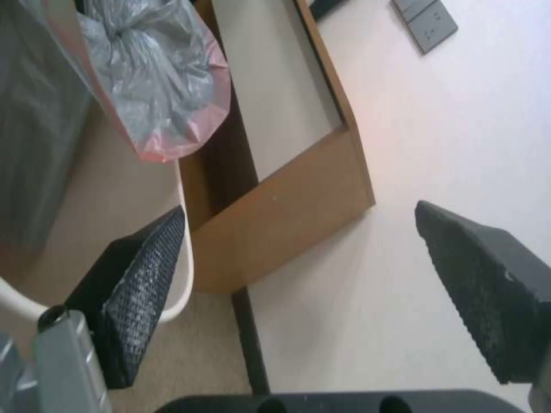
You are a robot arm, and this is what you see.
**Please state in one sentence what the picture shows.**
The picture shows a gripper's view of a grey and reddish plastic bag beside brown wooden furniture and a pale wall.

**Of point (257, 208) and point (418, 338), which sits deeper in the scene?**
point (418, 338)

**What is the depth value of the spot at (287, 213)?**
I'd say 54.0cm.

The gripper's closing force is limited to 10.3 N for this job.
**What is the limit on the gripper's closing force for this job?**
The closing force is limited to 10.3 N.

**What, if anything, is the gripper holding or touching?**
Nothing that can be seen.

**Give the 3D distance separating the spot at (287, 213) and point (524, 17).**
The distance is about 65.3cm.

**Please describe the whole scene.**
The view is tilted and shows the dark fingertips of a gripper at the left and right edges. A grey plastic bag with a reddish lower edge is at the upper left, near a white curved rim and a brown wooden piece of furniture. A pale wall with a grey socket or switch plate fills much of the right side.

